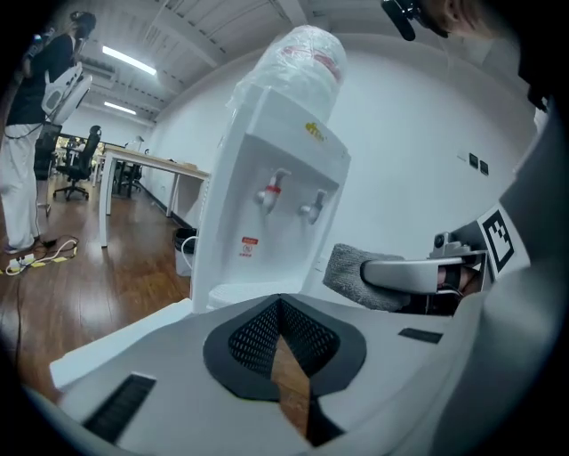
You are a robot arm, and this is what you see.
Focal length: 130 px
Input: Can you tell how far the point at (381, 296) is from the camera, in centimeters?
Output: 9.4 centimeters
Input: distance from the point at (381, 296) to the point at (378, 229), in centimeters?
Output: 74.4 centimeters
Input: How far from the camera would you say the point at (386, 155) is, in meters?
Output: 0.636 meters
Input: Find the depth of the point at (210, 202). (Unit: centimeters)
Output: 17.6 centimeters
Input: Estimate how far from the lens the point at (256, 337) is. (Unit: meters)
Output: 0.070 meters
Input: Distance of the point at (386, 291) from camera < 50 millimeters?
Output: No
